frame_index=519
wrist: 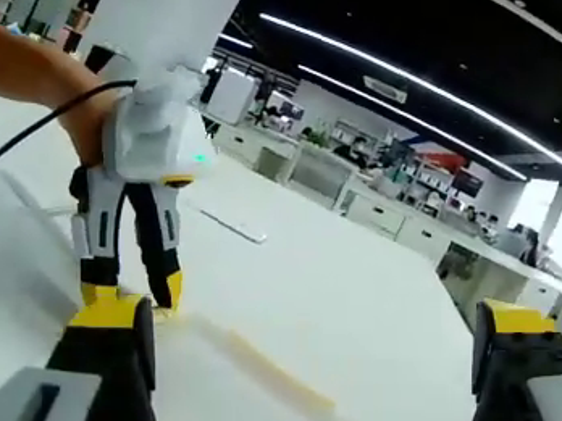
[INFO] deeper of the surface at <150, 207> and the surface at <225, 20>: the surface at <225, 20>
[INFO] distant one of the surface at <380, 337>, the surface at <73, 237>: the surface at <380, 337>
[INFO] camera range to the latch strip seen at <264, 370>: 291 millimeters
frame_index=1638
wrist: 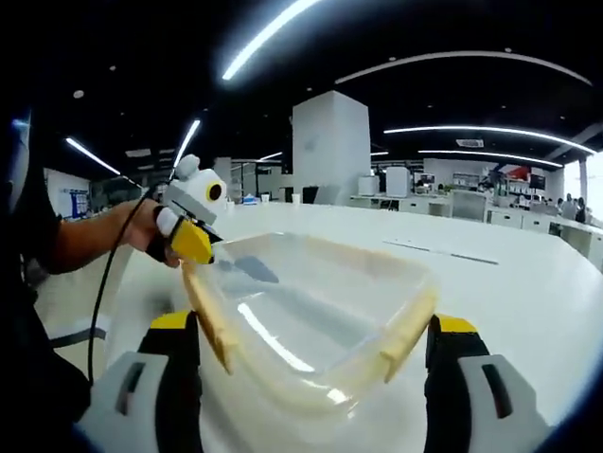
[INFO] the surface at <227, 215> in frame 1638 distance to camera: 1119 millimeters
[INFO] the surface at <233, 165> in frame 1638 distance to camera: 5437 millimeters
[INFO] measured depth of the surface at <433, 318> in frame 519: 599 millimeters
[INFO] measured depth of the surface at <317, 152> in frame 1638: 3309 millimeters
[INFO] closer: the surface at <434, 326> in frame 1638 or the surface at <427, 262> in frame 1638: the surface at <434, 326> in frame 1638
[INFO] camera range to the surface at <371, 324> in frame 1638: 180 millimeters
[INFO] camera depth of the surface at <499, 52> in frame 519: 2775 millimeters
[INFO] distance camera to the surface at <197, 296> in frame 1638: 108 millimeters
